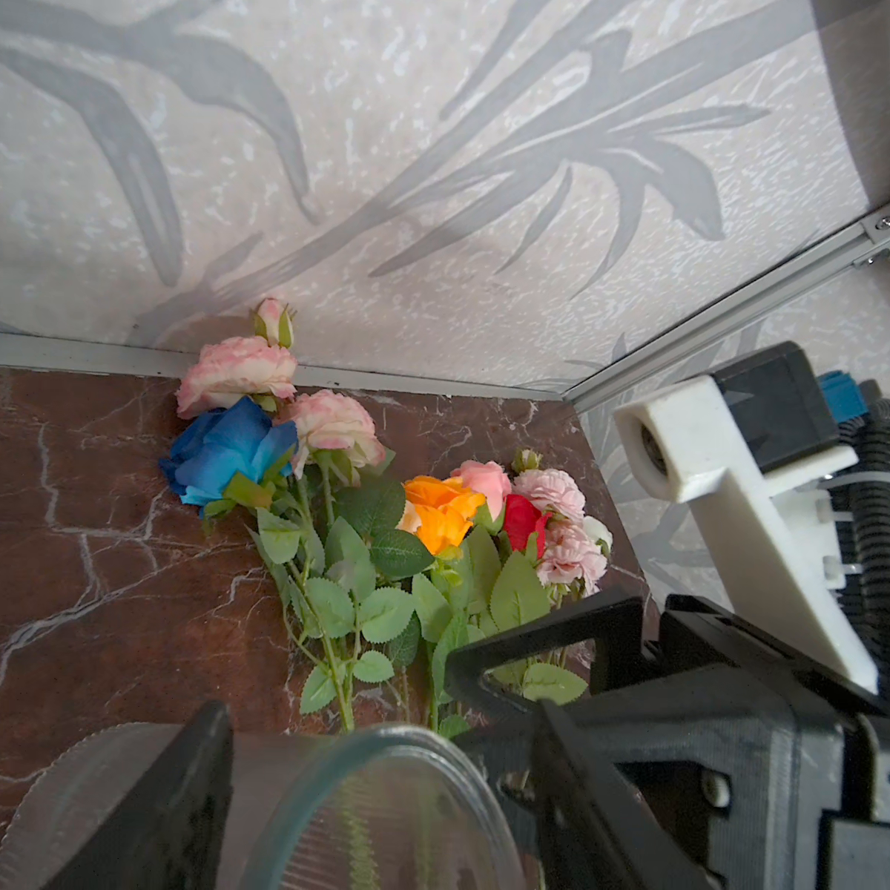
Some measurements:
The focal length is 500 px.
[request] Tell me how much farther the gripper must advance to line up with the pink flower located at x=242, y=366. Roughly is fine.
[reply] roughly 22 cm
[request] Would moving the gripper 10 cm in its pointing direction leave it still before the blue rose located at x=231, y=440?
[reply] yes
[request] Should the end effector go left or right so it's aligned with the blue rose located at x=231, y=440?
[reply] left
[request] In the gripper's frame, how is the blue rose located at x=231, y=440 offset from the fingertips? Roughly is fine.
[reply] 8 cm to the left, 3 cm down, 18 cm forward
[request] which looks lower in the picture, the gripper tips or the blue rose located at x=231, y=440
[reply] the gripper tips
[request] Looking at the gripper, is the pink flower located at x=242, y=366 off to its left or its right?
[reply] left
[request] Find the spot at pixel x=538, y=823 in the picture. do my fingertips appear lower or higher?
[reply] higher
